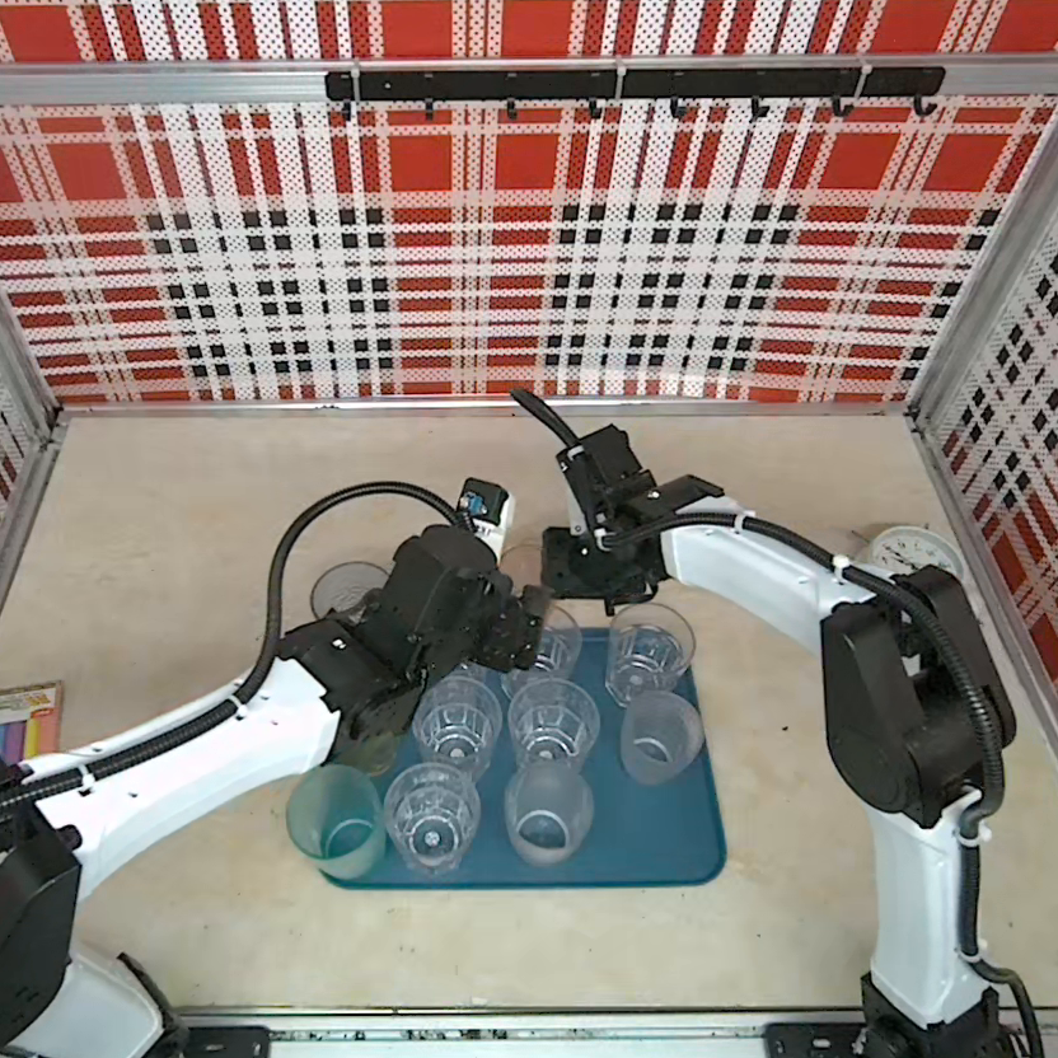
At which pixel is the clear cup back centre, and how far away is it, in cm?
(549, 728), 92.9 cm
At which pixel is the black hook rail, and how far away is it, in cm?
(510, 87), 89.3 cm
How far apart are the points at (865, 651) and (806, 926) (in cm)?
42.9
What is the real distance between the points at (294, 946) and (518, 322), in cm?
76.7
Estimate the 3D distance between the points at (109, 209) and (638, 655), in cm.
76.1
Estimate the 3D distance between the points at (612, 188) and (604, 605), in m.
0.483
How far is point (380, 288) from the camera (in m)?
1.149
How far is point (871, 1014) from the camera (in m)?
0.683
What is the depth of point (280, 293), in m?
1.149
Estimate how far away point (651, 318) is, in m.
1.200
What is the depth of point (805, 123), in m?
0.974
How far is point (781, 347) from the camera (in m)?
1.218
